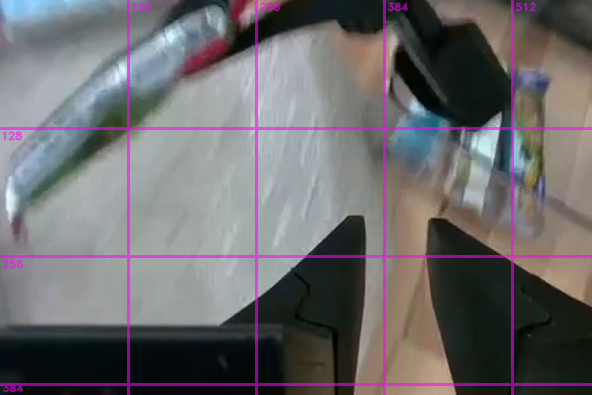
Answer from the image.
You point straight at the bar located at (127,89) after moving 10.4 centimeters left and 2.3 centimeters up.
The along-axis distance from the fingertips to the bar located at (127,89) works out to 7.7 centimeters.
